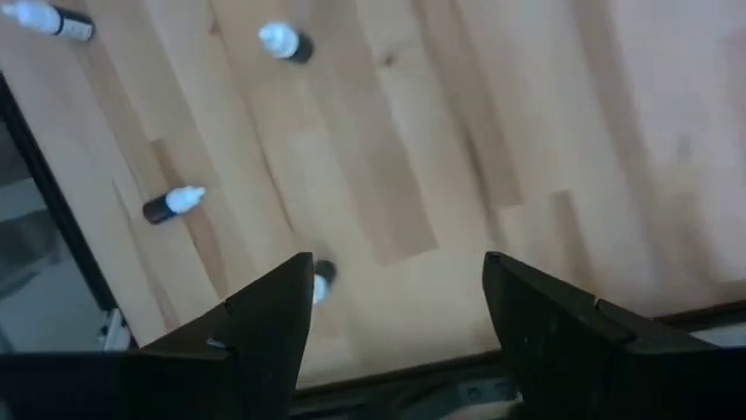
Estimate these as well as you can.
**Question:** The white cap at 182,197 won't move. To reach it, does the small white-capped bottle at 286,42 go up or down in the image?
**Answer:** down

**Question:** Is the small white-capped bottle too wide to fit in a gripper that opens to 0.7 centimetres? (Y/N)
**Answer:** Y

